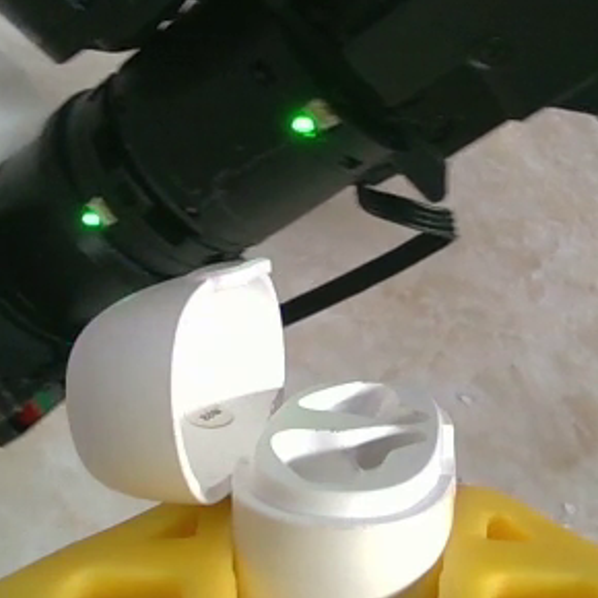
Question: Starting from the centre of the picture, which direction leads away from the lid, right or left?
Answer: right

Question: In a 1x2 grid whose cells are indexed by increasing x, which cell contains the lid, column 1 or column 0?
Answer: column 0

